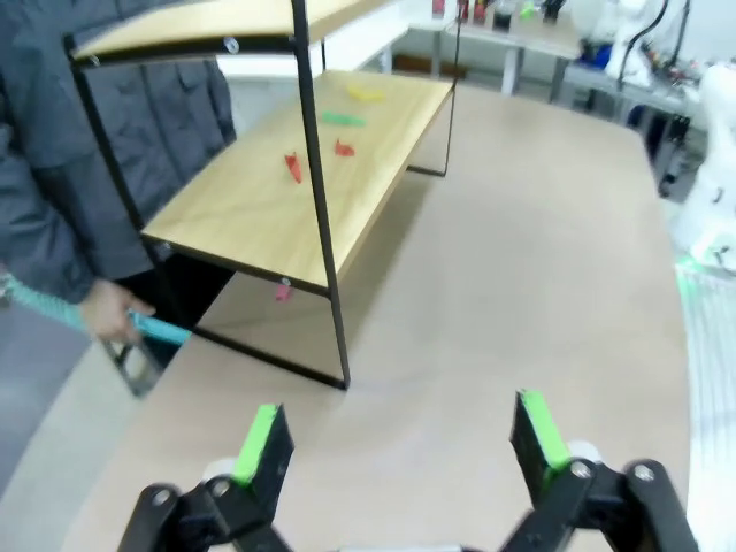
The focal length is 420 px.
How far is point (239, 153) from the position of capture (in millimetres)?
428

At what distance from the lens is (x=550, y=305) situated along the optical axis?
485mm

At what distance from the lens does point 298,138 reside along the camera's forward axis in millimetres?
442

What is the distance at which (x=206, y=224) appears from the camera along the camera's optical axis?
34.9 centimetres

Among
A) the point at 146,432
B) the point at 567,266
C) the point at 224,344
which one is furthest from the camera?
the point at 567,266

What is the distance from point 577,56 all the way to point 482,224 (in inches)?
60.59

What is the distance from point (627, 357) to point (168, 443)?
52.4 centimetres

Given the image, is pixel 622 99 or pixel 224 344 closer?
pixel 224 344

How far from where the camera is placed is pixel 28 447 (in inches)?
45.60

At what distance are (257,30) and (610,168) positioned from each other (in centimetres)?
73.6

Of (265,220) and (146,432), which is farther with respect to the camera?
(146,432)

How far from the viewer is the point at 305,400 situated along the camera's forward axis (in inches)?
16.22

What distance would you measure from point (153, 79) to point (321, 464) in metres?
0.521

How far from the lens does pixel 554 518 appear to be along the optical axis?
73mm

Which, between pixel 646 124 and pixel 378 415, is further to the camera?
pixel 646 124

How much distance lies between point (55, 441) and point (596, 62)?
9.253 ft

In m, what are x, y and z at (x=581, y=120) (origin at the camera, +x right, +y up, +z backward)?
(0.476, 0.372, -0.823)

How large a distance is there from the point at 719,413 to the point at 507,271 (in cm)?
46.7

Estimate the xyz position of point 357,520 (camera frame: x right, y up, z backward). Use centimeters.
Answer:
(-1.4, -21.1, -33.1)

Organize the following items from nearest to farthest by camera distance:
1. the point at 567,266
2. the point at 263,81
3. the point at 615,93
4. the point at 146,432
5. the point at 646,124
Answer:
the point at 146,432 < the point at 567,266 < the point at 263,81 < the point at 615,93 < the point at 646,124

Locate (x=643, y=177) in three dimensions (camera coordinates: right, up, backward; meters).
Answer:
(0.528, 0.206, -0.678)

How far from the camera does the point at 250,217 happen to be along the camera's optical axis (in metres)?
0.355

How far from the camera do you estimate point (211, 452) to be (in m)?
0.371
